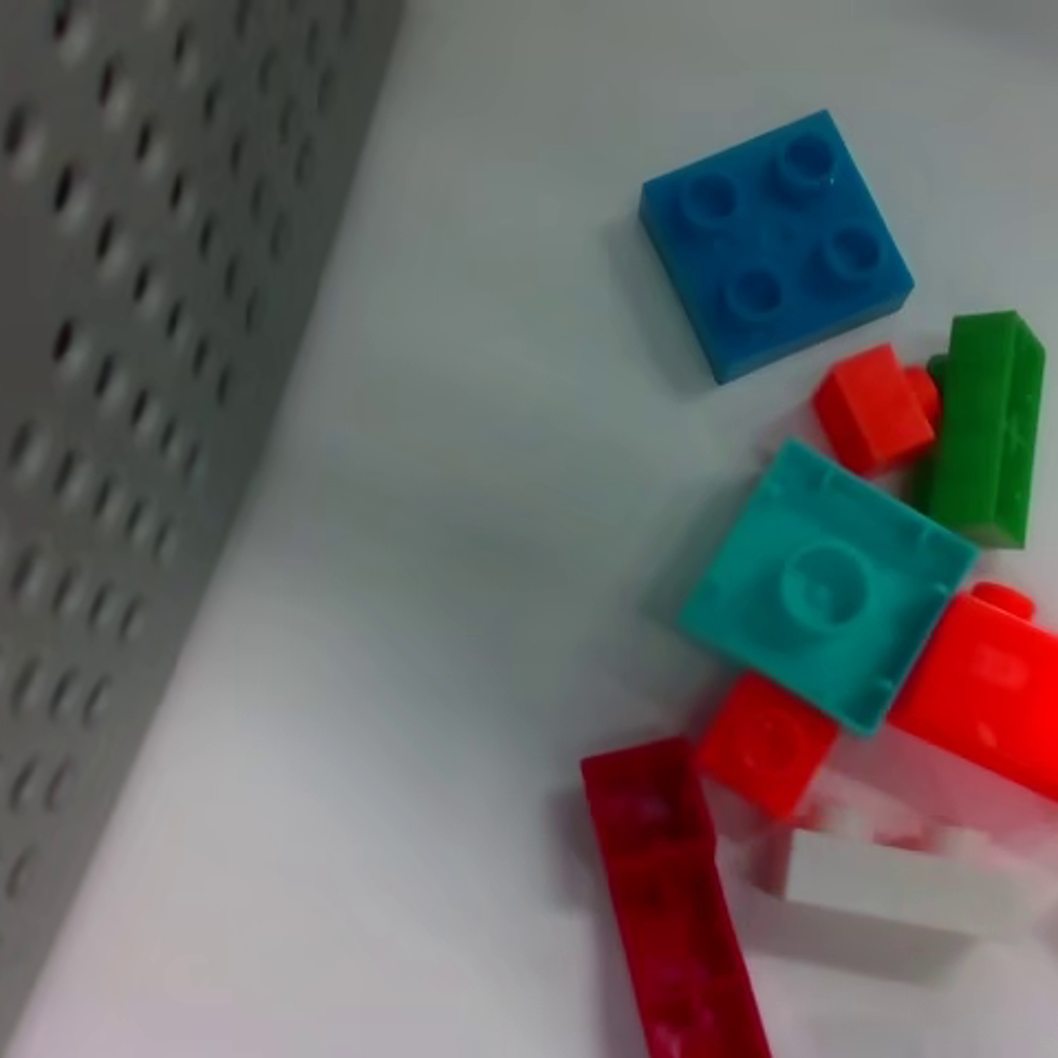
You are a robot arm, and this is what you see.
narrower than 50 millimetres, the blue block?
Yes.

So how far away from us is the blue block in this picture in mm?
196 millimetres.

